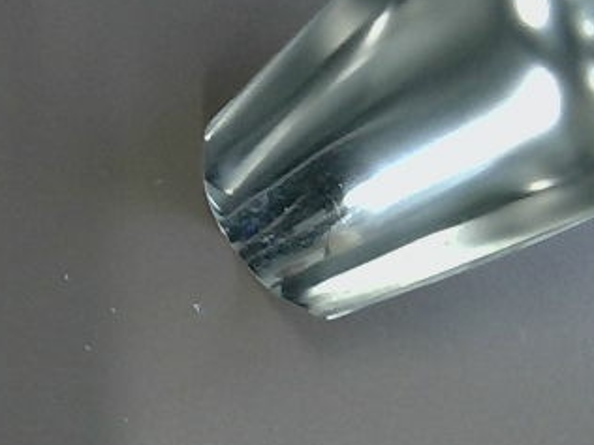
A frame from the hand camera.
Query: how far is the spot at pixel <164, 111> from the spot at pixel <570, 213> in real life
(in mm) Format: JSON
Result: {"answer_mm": 129}
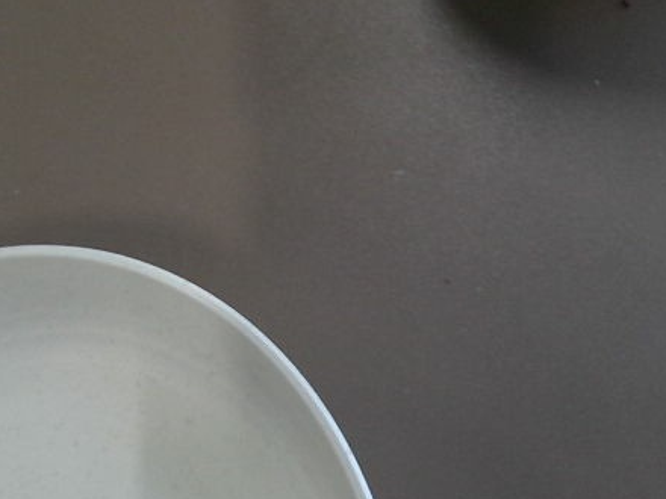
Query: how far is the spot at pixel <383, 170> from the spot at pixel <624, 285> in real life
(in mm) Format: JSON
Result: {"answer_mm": 78}
